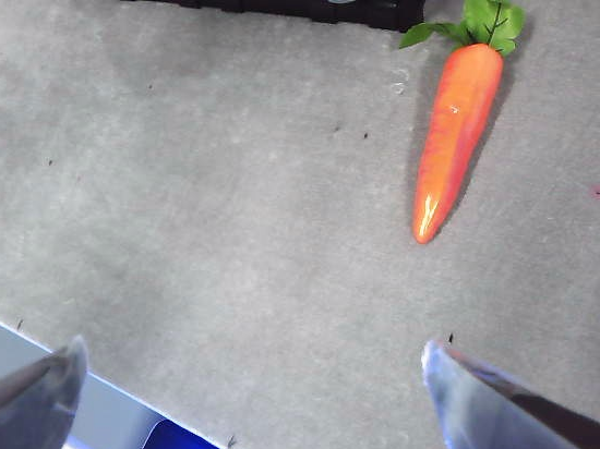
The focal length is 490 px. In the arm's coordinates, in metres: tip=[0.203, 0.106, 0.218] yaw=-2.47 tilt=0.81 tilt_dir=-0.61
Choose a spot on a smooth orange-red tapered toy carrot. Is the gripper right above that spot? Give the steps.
Smooth orange-red tapered toy carrot: at (470, 79)
Going straight down, the gripper lands at: (346, 421)
Error right in the image ~ 0.100 m
Error up in the image ~ 0.214 m
Image right, in the arm's axes = (cos(yaw), sin(yaw)) = (cos(-2.47), sin(-2.47)) = (-0.783, -0.622)
Image up, in the arm's axes = (-sin(yaw), cos(yaw)) = (0.622, -0.783)
Move = error right * image right + error up * image up = 0.100 * (-0.783, -0.622) + 0.214 * (0.622, -0.783) = (0.055, -0.230) m
New position = tip + move = (0.203, 0.106) + (0.055, -0.230) = (0.258, -0.124) m
Length of the move = sqrt(0.055**2 + (-0.230)**2) = 0.236 m
Lined up (within 0.02 m)? 0.236 >= 0.02, so no
